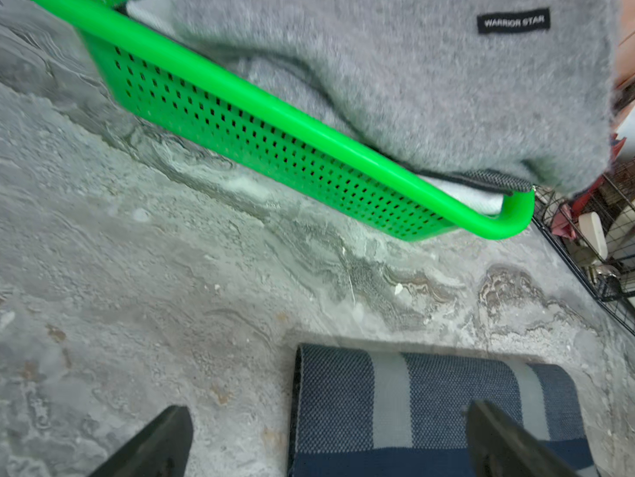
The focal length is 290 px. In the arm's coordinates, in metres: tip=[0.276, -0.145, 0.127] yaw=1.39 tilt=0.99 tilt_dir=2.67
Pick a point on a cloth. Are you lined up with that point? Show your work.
Cloth: at (378, 439)
Going straight down, the gripper lands at: (258, 407)
Error right in the picture ≈ 0.080 m
Error up in the picture ≈ -0.020 m
Picture right, in the arm's axes = (cos(yaw), sin(yaw)) = (cos(1.39), sin(1.39)) = (0.180, 0.984)
Picture up, in the arm's axes = (-sin(yaw), cos(yaw)) = (-0.984, 0.180)
Move = error right × picture right + error up × picture up = 0.080 × (0.180, 0.984) + (-0.020) × (-0.984, 0.180) = (0.034, 0.075) m
Target = tip + move = (0.276, -0.145) + (0.034, 0.075) = (0.310, -0.070) m
Distance to move = √(0.034² + 0.075²) = 0.082 m
Lined up (within 0.02 m)? 0.082 ≥ 0.02, so no
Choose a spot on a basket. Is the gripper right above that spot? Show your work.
Basket: at (164, 82)
Going straight down, the gripper lands at: (258, 407)
Error right in the picture ≈ -0.087 m
Error up in the picture ≈ 0.164 m
Picture right, in the arm's axes = (cos(yaw), sin(yaw)) = (cos(1.39), sin(1.39)) = (0.180, 0.984)
Picture up, in the arm's axes = (-sin(yaw), cos(yaw)) = (-0.984, 0.180)
Move = error right × picture right + error up × picture up = -0.087 × (0.180, 0.984) + 0.164 × (-0.984, 0.180) = (-0.177, -0.056) m
Target = tip + move = (0.276, -0.145) + (-0.177, -0.056) = (0.099, -0.201) m
Distance to move = √((-0.177)² + (-0.056)²) = 0.186 m
Lined up (within 0.02 m)? 0.186 ≥ 0.02, so no
